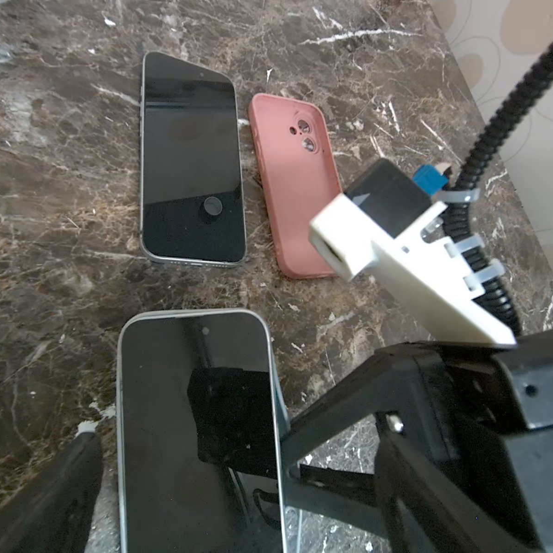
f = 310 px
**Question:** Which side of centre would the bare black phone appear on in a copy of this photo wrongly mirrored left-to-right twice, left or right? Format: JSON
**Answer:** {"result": "left"}

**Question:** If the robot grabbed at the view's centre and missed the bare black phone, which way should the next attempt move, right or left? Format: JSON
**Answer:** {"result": "left"}

